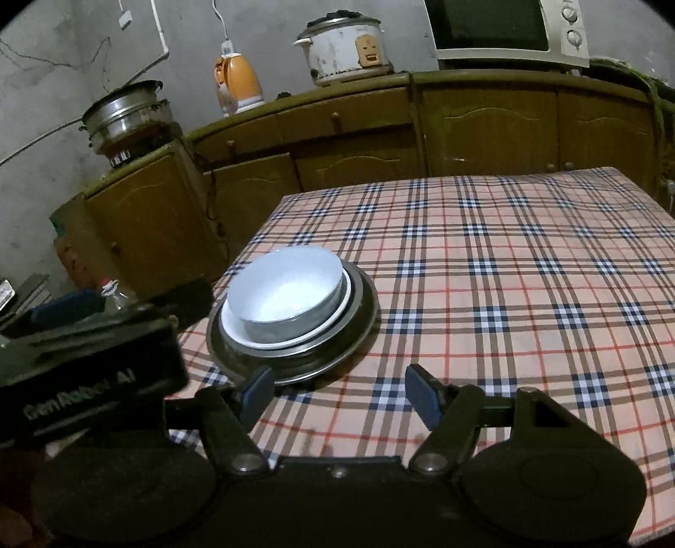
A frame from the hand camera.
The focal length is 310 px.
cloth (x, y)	column 506, row 274
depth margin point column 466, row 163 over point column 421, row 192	127 mm.
